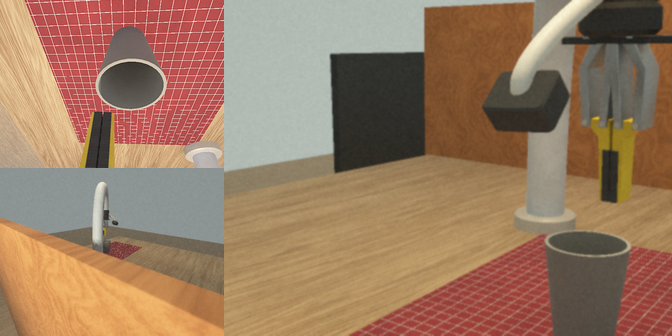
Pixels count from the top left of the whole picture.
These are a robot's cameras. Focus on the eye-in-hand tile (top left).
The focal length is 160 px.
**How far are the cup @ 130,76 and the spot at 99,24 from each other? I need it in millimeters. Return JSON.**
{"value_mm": 83}

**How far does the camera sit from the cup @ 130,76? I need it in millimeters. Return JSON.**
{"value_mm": 220}

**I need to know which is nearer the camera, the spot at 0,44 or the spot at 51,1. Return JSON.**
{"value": "spot at 51,1"}

